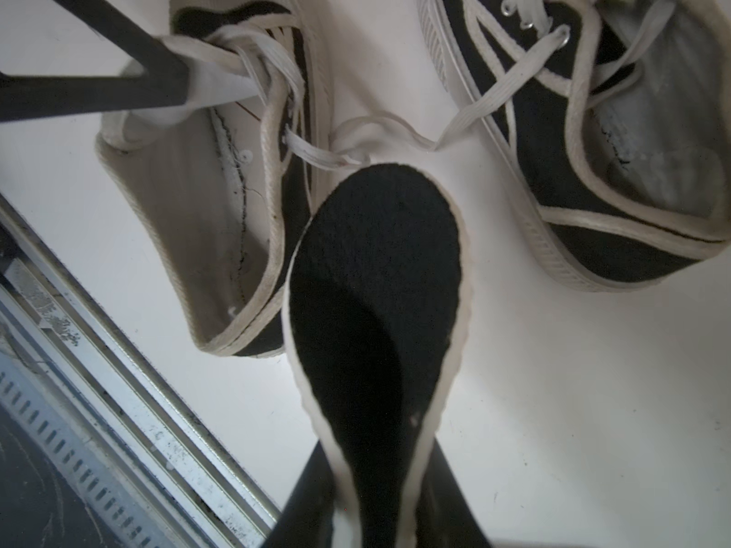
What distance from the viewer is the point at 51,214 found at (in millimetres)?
251

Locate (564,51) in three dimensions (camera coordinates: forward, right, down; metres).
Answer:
(0.128, 0.084, -0.087)

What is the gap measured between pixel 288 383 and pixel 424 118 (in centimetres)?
20.8

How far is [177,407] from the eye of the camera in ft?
0.840

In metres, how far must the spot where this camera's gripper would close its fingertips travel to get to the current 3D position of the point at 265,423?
0.184

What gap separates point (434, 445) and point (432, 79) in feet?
0.677

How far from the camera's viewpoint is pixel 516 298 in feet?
0.706

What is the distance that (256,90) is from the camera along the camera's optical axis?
0.146m

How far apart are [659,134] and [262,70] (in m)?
0.196

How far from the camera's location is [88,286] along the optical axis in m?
0.255

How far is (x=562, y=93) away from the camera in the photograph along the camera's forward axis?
0.131 meters

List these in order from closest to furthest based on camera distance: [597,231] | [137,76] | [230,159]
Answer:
[137,76]
[597,231]
[230,159]

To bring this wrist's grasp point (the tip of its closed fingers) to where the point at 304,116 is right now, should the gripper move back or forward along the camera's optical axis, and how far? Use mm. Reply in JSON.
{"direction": "forward", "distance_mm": 66}

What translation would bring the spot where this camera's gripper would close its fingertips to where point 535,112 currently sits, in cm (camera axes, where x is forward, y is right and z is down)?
(4.4, 7.7, -11.8)

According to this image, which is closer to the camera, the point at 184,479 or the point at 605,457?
the point at 605,457

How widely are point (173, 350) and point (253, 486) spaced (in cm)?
12.3

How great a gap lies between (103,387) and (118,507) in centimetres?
10.2

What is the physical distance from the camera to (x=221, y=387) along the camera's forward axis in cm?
24.9

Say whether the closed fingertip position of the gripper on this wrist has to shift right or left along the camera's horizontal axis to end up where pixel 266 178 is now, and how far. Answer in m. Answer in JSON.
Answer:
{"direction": "left", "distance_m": 0.046}

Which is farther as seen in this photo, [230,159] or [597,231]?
[230,159]

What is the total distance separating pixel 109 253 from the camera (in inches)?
9.80

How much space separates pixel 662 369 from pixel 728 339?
4.3 centimetres

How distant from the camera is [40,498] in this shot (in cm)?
28.2

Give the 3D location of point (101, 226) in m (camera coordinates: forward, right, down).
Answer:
(0.247, -0.212, -0.036)

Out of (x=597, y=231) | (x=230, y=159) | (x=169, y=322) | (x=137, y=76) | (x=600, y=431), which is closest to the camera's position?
(x=137, y=76)

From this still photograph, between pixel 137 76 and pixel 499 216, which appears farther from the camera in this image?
pixel 499 216

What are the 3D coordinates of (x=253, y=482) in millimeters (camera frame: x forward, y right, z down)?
(256, -92, 160)
